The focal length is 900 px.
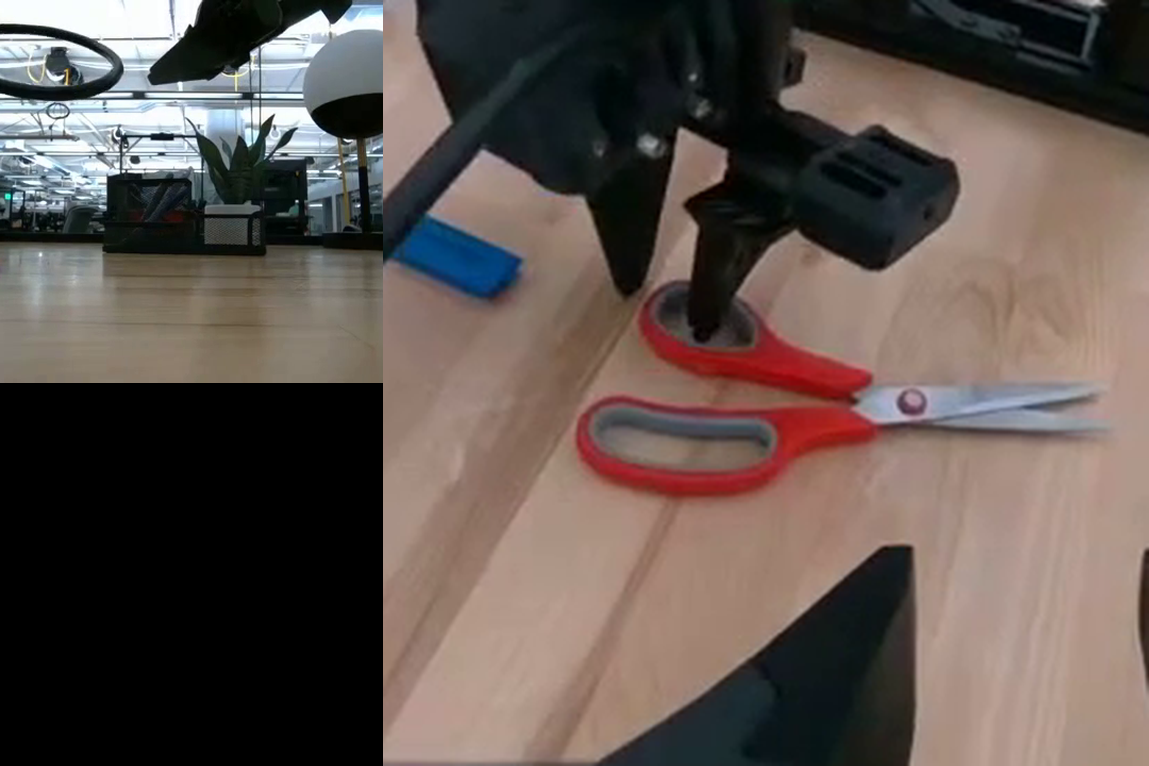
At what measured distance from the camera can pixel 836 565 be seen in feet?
0.97

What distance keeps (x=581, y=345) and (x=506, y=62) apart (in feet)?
0.43

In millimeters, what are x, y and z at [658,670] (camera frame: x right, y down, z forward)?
(-31, 86, 273)

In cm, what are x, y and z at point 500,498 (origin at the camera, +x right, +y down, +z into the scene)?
(-8.3, 3.8, 30.7)

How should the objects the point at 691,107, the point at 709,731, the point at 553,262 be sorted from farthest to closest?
1. the point at 553,262
2. the point at 691,107
3. the point at 709,731

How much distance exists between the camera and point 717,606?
0.29 m

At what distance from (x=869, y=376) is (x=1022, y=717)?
134mm

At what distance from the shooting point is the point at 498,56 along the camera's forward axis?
0.761 feet

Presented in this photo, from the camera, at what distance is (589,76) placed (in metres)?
0.23

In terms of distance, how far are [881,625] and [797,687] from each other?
0.01 m

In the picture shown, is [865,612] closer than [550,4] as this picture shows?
Yes

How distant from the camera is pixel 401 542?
0.975ft

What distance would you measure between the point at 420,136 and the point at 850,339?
202 mm

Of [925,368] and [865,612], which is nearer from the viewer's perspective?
[865,612]

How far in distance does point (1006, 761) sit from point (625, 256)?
0.730 feet

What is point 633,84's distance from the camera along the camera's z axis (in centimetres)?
24.2

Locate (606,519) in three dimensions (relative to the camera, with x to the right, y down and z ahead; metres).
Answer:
(-0.050, 0.045, 0.304)

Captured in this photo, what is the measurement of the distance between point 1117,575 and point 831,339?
140mm

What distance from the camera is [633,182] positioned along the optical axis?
13.13 inches

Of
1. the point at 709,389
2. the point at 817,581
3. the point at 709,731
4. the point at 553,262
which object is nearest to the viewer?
the point at 709,731

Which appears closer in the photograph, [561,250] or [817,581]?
[817,581]

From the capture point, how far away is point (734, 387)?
33.8cm

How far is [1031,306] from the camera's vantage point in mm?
370
